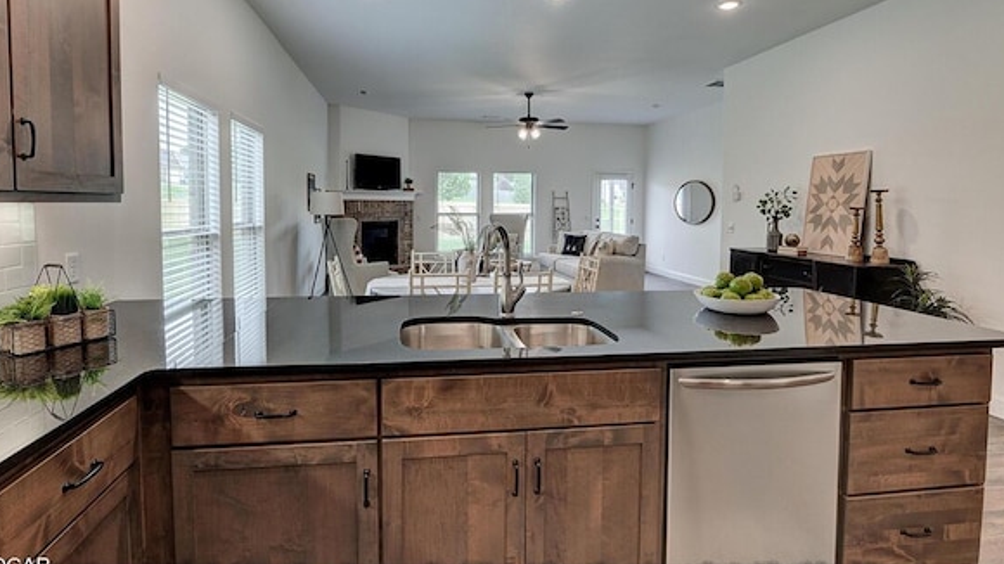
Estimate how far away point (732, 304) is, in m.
2.031
